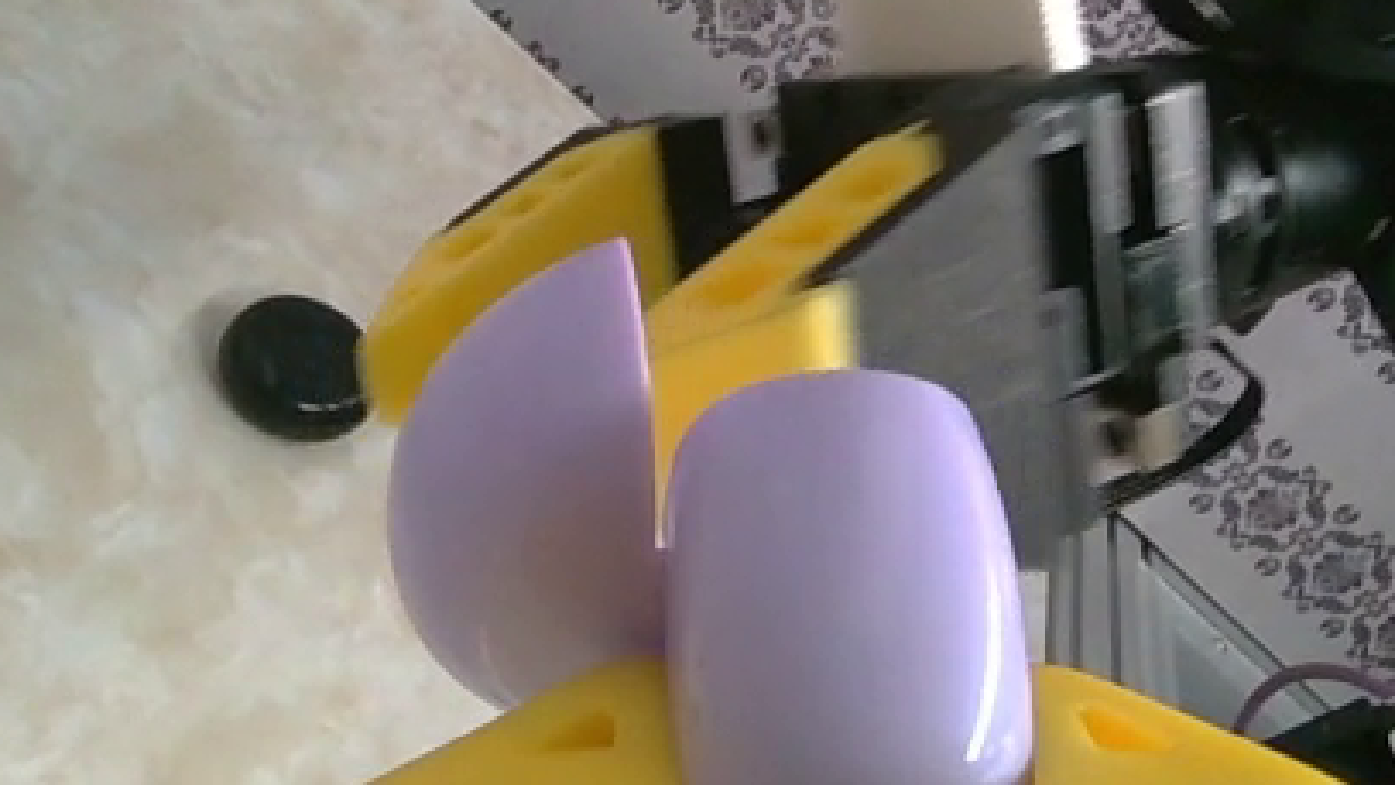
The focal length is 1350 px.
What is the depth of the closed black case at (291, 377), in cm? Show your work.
True span ≈ 4.5 cm
Opposite edges: (291, 296), (291, 440)
Span in the image = 440 − 296 = 144 px
Depth = focal length × true span / span in the image = 1350 × 4.5 / 144 = 42.2 cm
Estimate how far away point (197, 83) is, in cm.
47.7
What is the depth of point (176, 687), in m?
0.333
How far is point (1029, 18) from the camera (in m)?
0.216
